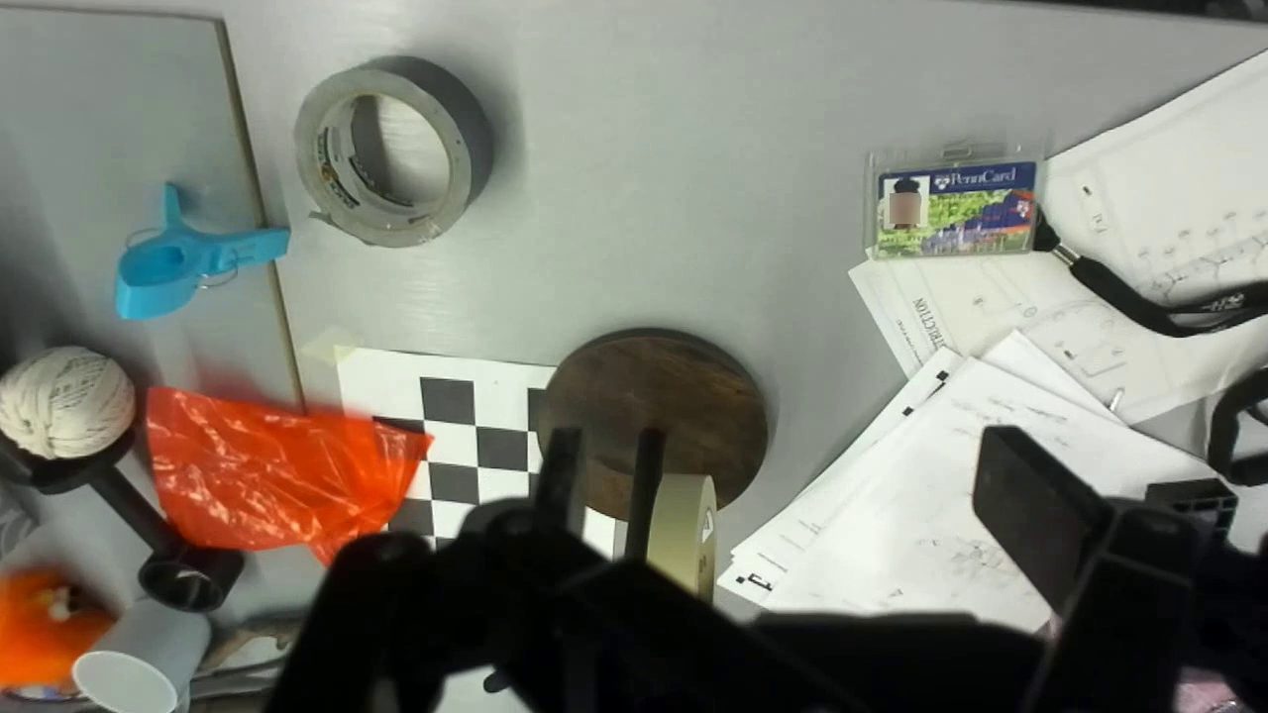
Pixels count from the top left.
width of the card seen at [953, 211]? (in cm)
Just about 5.2 cm.
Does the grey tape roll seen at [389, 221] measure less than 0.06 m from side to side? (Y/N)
N
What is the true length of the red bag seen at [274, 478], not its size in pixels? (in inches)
Roughly 7.5 in at its longest.
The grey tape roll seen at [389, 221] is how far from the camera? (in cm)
Approximately 44.0 cm.
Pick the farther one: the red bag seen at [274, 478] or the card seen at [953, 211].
That's the red bag.
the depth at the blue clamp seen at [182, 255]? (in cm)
Depth: 44.0 cm.
